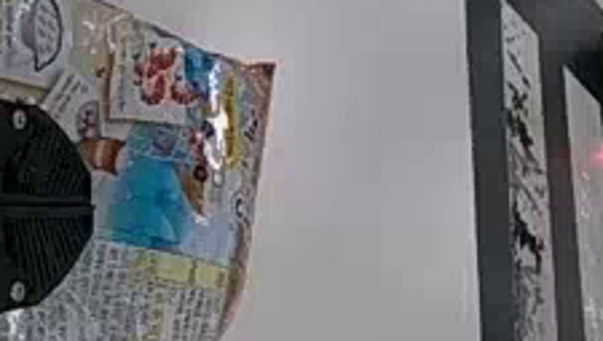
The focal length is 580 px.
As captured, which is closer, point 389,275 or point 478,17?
point 389,275

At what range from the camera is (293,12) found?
382 mm

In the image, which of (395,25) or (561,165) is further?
(561,165)

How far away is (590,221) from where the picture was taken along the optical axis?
10.081 feet

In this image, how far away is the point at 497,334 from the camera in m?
2.105

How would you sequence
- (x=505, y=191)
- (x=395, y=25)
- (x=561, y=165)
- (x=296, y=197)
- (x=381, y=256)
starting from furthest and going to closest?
(x=561, y=165) → (x=505, y=191) → (x=395, y=25) → (x=381, y=256) → (x=296, y=197)

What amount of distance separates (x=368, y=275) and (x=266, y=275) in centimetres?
9.1

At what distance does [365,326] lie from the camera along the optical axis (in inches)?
14.44

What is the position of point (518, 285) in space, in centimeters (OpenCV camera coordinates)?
(84.9, 45.6, 230.7)

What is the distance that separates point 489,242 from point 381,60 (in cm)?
189.4

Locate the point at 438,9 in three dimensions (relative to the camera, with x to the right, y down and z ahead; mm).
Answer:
(121, -143, 535)

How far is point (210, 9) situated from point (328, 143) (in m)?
0.112

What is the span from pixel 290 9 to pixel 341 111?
74mm

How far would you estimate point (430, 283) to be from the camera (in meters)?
0.431

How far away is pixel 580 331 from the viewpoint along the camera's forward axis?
267.8 cm

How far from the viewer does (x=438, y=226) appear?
45.6cm

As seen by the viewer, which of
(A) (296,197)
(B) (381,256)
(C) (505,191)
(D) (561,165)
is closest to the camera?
(A) (296,197)

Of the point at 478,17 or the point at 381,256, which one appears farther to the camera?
the point at 478,17

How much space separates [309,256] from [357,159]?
87 millimetres

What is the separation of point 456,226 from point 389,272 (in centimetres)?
10.5

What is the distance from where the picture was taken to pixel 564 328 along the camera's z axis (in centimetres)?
255.0

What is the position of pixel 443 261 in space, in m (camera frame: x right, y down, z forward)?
(0.108, 0.071, 0.450)

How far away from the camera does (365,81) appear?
1.400 ft
